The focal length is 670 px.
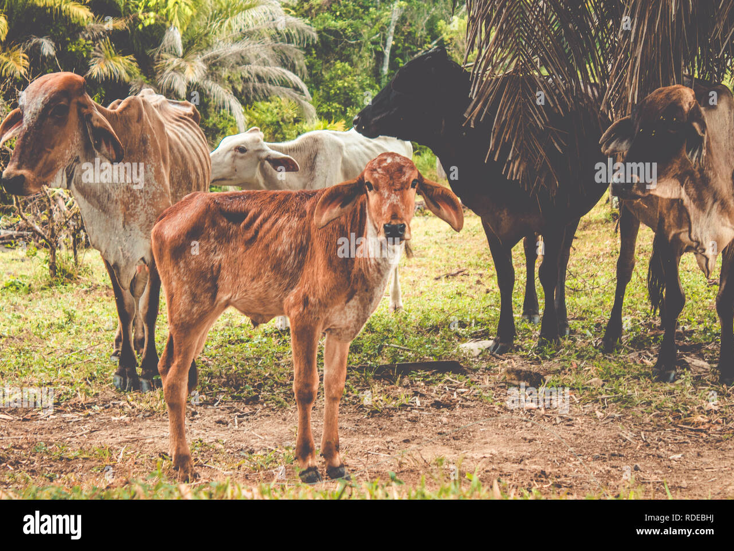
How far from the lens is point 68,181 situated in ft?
16.5

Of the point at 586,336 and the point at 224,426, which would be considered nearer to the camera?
the point at 224,426

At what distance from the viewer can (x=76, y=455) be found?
13.9 feet

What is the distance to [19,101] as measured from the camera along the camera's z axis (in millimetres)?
4747

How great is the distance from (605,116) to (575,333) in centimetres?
218

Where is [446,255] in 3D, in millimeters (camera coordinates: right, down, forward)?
(1374, -343, 11575)

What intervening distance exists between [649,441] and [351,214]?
8.39ft

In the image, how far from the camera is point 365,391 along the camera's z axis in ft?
17.7

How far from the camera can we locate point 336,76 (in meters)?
24.2

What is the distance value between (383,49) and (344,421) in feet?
74.6

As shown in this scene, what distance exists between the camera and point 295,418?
16.1 ft

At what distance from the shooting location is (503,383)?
5638 mm

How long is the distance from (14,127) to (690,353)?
5919 mm

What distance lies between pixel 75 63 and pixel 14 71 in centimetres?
557

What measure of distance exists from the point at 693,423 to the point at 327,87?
70.9 ft

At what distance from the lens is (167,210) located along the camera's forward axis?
407cm

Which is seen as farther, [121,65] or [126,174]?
[121,65]

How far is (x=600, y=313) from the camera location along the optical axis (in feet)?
24.4

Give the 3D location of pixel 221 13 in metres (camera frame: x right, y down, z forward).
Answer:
(-4.86, -8.77, 22.45)
